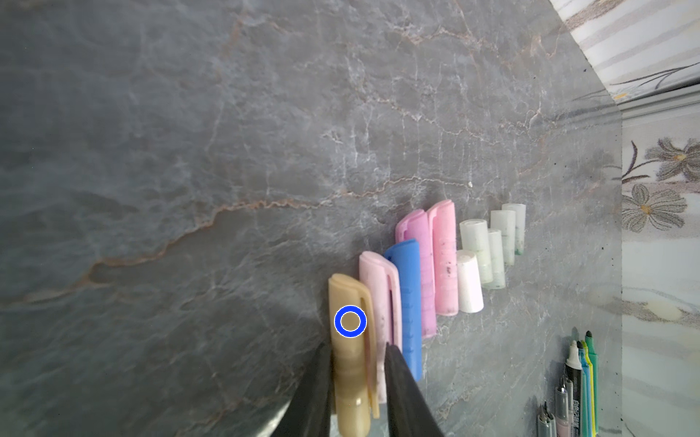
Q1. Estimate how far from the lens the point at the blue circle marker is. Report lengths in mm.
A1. 93 mm

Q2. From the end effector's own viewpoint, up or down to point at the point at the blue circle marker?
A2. up

